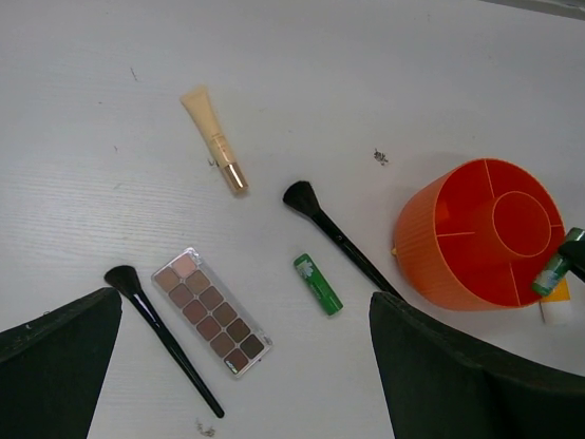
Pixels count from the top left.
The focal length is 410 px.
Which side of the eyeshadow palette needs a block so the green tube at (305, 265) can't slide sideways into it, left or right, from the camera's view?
Right.

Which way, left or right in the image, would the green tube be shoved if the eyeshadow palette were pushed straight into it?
Right.

